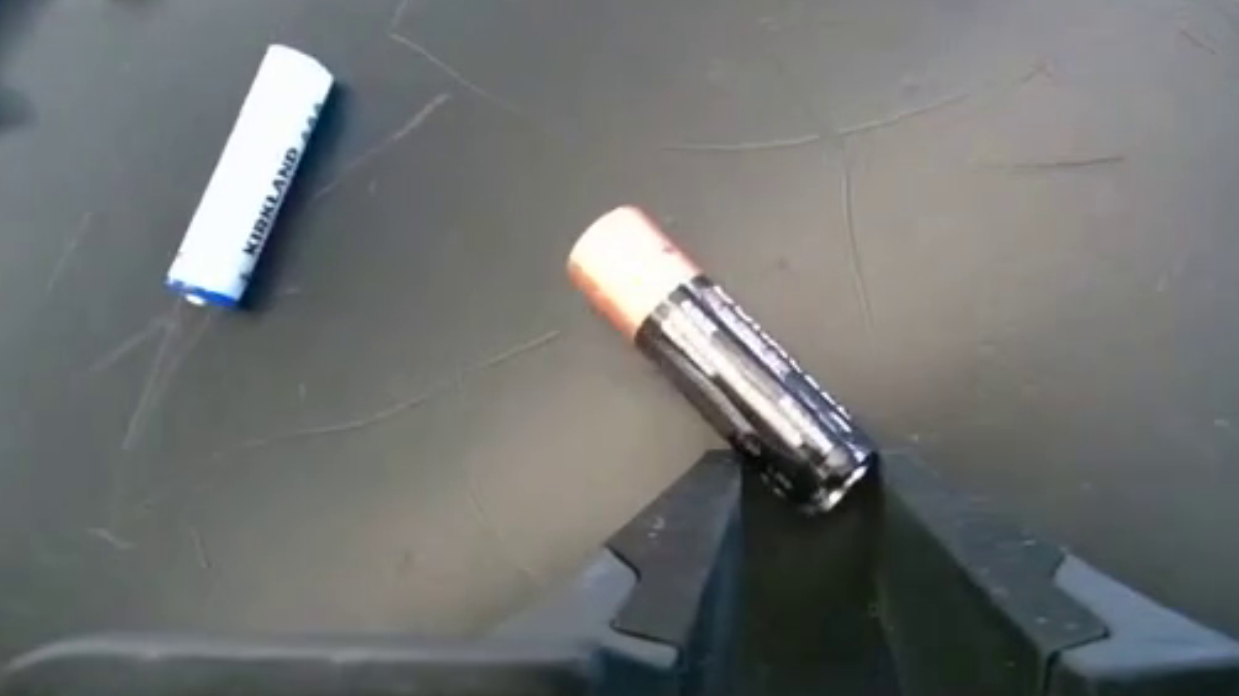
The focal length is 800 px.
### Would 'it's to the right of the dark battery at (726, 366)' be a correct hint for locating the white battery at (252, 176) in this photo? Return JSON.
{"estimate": "no"}

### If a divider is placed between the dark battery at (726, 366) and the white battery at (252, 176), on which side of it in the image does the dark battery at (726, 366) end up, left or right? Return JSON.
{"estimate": "right"}

